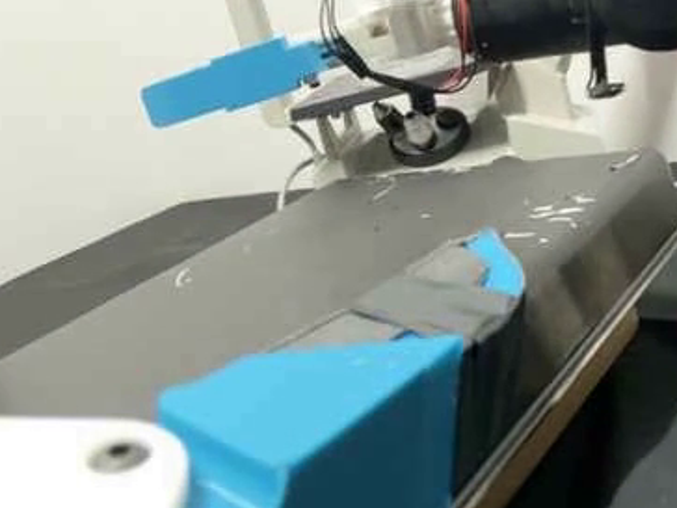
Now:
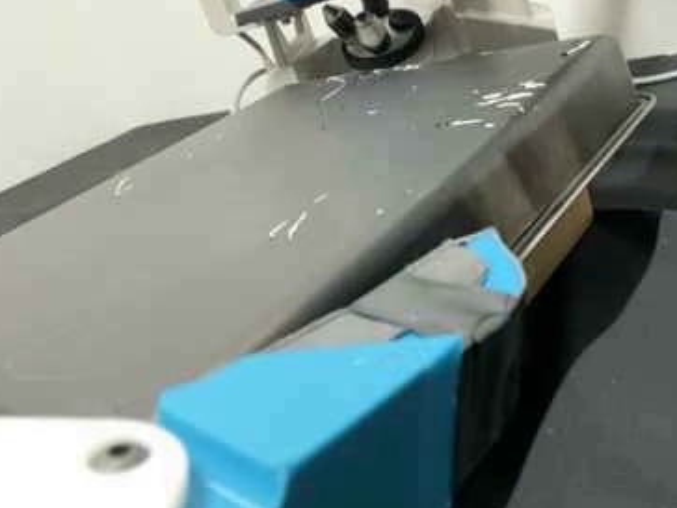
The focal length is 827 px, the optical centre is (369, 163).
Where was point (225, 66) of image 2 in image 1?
[274, 153]
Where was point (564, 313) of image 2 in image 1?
[612, 426]
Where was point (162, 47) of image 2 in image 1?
[210, 130]
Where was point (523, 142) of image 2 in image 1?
[575, 257]
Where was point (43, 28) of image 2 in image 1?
[98, 109]
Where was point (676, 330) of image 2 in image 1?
out of view
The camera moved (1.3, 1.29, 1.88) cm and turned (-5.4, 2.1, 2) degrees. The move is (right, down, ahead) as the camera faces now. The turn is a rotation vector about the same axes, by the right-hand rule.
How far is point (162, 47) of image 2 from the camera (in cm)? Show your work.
In image 1: (210, 130)
Lens distortion: small
Corrected for the turn = (210, 130) rotated by (5.4, -2.1, -2) degrees = (174, 57)
Shift in x = 174 − 162 = 12 px
Pixels from centre = 174 − 369 = -195 px
Depth = (focal length × move right − pixels from centre × move ahead) ÷ shift = (827 × 1.3 − (-195) × 1.88) ÷ 12 = (1075.1 − (-366.6)) ÷ 12 = 1441.7 ÷ 12 = 120.1 cm
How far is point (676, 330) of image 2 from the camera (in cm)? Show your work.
In image 1: out of view, so can't triangulate
Depth ≈ 36.7 cm
